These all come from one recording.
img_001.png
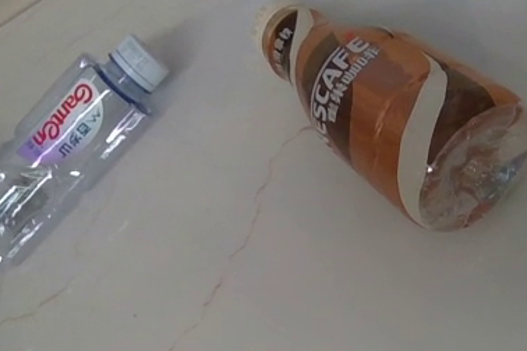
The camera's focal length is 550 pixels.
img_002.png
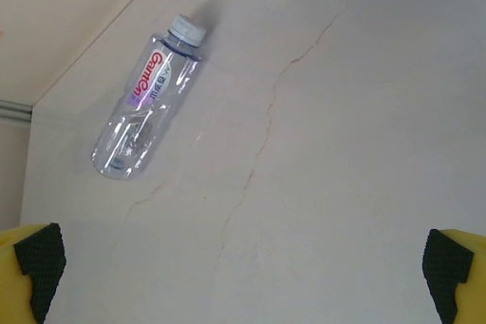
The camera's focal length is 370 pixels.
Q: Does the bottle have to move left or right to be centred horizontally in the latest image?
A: right
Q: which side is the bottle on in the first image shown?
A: right
